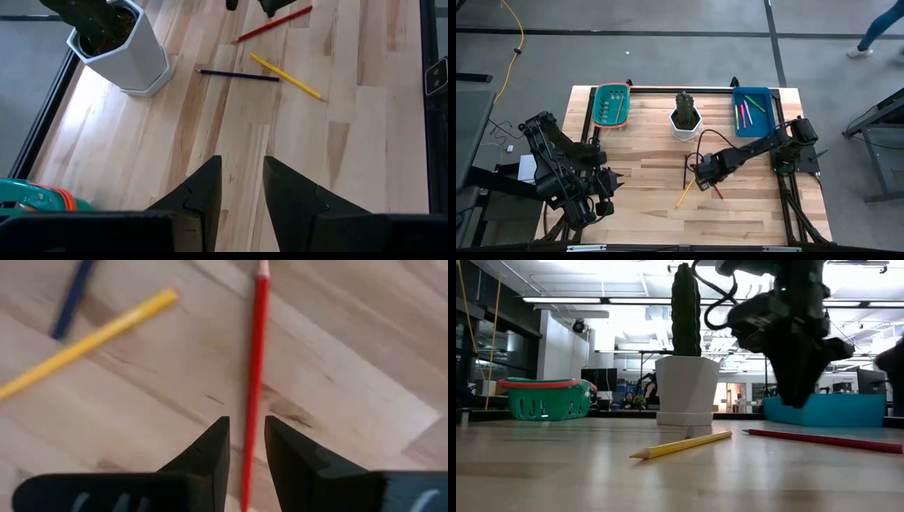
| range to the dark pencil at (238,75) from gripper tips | 35.7 centimeters |
